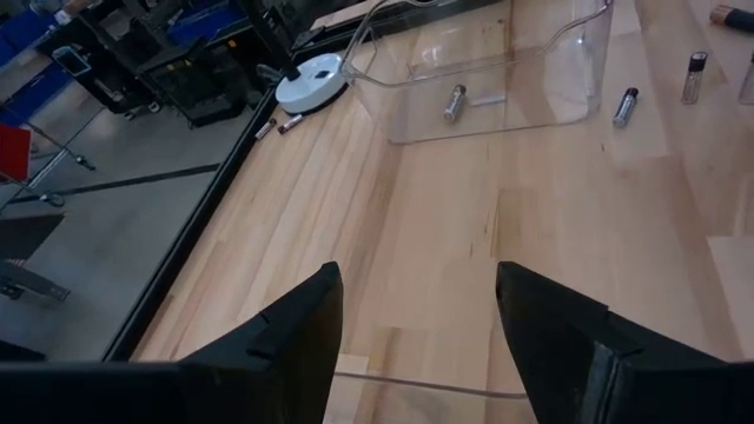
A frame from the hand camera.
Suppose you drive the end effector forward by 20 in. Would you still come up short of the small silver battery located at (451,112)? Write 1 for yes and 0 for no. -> 0
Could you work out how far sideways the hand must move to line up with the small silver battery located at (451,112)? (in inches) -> right: 2.5
